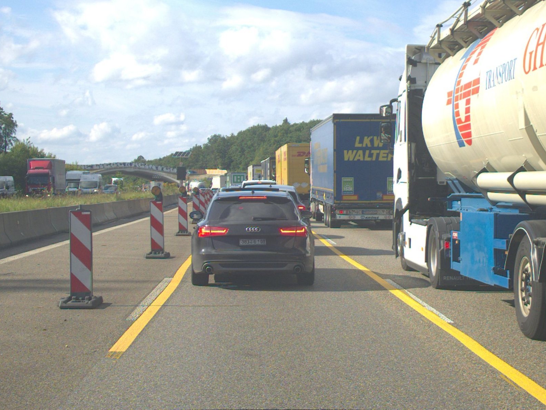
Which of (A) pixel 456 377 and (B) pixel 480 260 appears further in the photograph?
(B) pixel 480 260

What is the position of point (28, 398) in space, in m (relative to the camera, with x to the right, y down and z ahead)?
(-1.75, 1.37, 8.37)

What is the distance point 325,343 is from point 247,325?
1705 millimetres

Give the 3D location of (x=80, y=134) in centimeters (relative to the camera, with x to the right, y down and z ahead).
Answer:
(-241, -87, 1465)

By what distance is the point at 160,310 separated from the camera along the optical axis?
46.6 ft

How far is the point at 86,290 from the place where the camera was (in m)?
14.6

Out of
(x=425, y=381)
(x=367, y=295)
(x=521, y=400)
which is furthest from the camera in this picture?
(x=367, y=295)

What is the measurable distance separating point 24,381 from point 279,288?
843 centimetres

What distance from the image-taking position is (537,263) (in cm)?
1150

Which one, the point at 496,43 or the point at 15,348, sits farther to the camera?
the point at 496,43

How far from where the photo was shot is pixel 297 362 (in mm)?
10197

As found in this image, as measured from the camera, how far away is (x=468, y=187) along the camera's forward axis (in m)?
17.7

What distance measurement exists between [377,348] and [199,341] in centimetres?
174

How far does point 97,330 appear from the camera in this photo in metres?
12.2

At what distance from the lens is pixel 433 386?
9037 mm

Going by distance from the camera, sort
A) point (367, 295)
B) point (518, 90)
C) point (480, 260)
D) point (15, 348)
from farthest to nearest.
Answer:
point (367, 295), point (480, 260), point (518, 90), point (15, 348)

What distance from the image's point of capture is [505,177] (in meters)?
13.6

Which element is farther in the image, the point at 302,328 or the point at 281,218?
the point at 281,218

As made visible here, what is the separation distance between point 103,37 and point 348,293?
501 cm

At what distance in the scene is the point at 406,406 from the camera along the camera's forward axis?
8.27m

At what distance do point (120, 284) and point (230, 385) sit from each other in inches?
355

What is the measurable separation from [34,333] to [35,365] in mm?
2153

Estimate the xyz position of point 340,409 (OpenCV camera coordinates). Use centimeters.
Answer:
(46, 140, 807)
